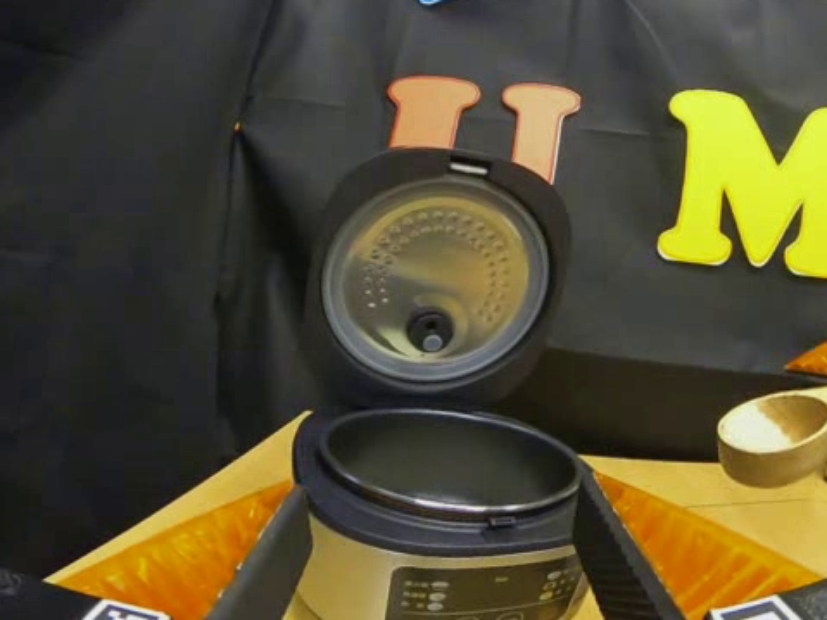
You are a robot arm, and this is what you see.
The lid located at (444,230) is approximately 20 centimetres in width.
The rice cooker located at (444,575) sits 23 centimetres from the camera.
